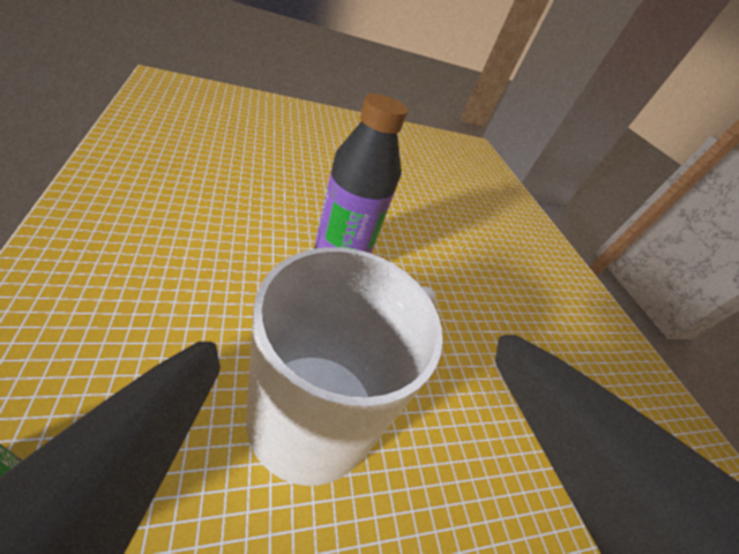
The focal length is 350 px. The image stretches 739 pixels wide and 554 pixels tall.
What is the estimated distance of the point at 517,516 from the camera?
21.9 centimetres

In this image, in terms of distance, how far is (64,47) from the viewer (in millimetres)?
1960

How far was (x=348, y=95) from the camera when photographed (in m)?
2.653

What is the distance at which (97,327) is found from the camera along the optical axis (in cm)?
22.8

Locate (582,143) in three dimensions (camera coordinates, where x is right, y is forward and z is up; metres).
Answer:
(1.208, 1.994, 0.756)

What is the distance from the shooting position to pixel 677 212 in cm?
163.2

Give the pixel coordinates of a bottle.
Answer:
(363, 178)

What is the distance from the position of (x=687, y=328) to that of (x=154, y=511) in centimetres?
208.2

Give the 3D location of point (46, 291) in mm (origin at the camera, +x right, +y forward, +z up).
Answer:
(-216, 235, -10)

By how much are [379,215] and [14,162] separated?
1.690 metres

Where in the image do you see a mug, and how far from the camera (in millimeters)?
(340, 350), 242 millimeters

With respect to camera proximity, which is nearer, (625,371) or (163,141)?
(625,371)

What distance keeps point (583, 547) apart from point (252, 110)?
0.568 m

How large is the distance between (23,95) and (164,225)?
2.015 metres

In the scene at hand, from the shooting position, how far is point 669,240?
65.23 inches

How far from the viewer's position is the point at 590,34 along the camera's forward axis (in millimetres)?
1732

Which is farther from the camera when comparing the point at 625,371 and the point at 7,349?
the point at 625,371

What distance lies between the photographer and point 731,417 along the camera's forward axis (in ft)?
4.601

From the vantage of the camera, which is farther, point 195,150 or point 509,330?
point 195,150
